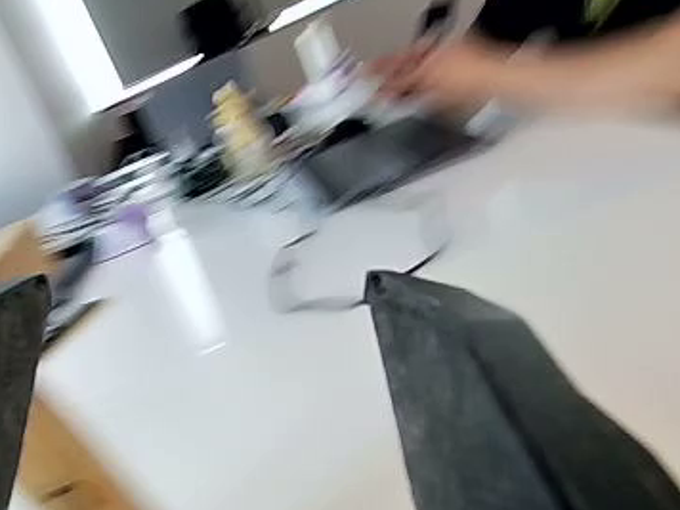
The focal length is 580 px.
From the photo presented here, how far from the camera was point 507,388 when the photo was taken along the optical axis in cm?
6.7

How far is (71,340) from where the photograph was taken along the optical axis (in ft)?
2.299

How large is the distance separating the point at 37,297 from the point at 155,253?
0.881 m

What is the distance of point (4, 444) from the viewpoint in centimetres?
7.6

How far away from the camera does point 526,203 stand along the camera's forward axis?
62.0 cm

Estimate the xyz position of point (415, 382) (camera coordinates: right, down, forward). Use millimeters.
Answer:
(11, 19, 88)

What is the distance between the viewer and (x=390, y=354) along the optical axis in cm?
9.8

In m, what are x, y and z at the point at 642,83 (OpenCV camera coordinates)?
(0.323, -0.188, 0.713)

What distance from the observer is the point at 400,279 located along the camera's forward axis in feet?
0.321

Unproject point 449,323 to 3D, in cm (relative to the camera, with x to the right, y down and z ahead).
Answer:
(1.3, 0.9, 7.7)

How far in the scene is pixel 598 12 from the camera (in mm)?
853

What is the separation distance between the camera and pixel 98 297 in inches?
32.39

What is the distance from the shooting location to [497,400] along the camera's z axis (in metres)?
0.067
